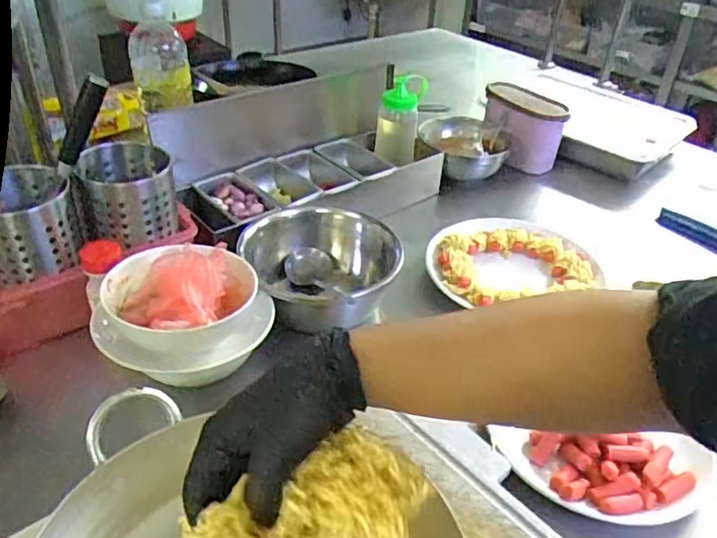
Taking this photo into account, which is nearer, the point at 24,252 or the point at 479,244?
the point at 24,252

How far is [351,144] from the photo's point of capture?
111.4cm

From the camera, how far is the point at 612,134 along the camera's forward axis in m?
1.190

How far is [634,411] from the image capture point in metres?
0.377

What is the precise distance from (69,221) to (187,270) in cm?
20.2

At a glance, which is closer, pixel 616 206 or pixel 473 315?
pixel 473 315

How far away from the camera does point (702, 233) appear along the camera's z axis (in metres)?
1.040

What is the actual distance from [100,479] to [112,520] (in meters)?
0.041

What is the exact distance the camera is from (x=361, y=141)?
3.712 feet

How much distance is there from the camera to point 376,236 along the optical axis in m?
0.878

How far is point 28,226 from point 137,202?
12.7cm

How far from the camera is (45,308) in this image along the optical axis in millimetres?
754

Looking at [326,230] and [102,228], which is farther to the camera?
[326,230]

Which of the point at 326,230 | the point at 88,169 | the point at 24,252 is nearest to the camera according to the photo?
the point at 24,252

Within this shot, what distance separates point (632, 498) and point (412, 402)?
0.327m

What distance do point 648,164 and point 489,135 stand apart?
0.319m

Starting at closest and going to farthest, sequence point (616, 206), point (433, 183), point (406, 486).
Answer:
1. point (406, 486)
2. point (433, 183)
3. point (616, 206)

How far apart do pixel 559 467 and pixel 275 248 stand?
18.81 inches

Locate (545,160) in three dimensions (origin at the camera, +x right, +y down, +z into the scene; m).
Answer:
(0.369, -0.215, 1.187)

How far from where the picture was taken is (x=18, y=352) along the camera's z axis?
29.21 inches

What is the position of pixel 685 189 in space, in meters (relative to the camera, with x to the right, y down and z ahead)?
(0.685, -0.167, 1.260)

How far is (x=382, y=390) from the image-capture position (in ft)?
1.273

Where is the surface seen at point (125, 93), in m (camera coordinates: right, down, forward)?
(-0.505, -0.380, 1.303)
